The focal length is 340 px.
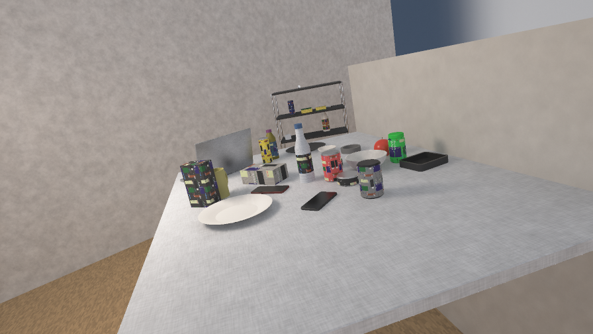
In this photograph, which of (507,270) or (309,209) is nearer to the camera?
(507,270)

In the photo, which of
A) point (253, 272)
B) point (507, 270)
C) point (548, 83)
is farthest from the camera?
point (548, 83)

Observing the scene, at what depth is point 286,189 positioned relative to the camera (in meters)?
1.274

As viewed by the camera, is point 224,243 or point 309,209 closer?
point 224,243

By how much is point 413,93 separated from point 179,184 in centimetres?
118.3

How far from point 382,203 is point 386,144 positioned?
501 millimetres

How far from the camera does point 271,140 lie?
178.6cm

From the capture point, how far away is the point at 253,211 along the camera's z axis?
1117 mm

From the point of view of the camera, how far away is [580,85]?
808 mm

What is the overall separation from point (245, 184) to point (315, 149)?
50.8 cm

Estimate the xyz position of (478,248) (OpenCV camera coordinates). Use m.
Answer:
(0.376, 0.167, 0.693)

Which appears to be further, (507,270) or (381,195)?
(381,195)

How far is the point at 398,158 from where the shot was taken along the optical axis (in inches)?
52.72

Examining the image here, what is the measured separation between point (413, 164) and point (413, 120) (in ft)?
1.217

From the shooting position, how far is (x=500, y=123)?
1061 mm

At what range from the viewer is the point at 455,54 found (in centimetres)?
117.5

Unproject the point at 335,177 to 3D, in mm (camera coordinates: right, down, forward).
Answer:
(148, 41, 1260)

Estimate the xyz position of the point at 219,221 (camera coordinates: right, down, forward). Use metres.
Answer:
(-0.250, 0.175, 1.087)

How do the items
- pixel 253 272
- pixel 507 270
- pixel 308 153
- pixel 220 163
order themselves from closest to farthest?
pixel 507 270, pixel 253 272, pixel 308 153, pixel 220 163

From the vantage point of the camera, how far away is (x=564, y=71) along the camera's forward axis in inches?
32.82

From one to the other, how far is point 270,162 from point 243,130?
8.52 inches

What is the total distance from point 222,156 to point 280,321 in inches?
44.06

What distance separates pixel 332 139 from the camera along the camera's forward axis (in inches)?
80.88
